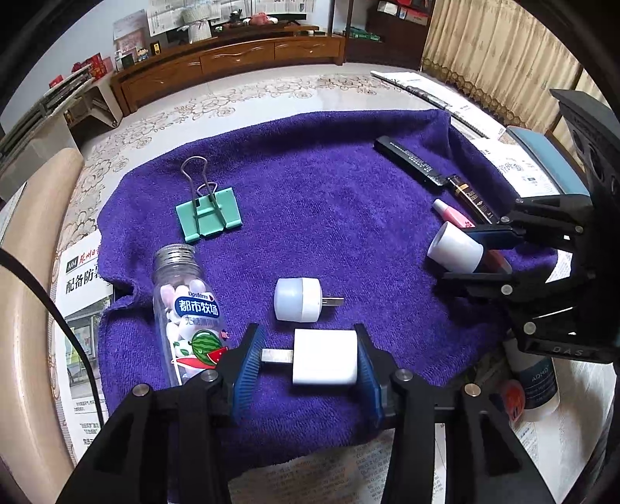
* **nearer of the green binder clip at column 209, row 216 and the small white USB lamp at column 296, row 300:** the small white USB lamp
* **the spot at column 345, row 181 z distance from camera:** 18.0 centimeters
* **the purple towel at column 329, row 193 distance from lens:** 17.3 centimeters
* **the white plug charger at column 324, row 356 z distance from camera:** 9.6 centimeters
